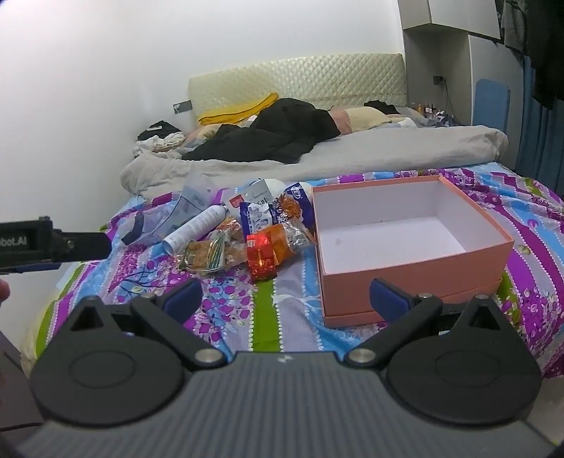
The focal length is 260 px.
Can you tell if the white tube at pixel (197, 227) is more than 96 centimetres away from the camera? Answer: No.
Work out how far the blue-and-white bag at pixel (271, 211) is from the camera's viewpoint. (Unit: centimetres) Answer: Approximately 60.6 centimetres.
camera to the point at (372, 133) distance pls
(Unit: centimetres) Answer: Depth: 108.2 centimetres.
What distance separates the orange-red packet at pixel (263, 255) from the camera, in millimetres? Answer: About 527 millimetres.
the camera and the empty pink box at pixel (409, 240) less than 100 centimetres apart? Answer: Yes.
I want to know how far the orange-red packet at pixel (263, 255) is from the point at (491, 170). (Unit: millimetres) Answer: It comes to 959 millimetres.
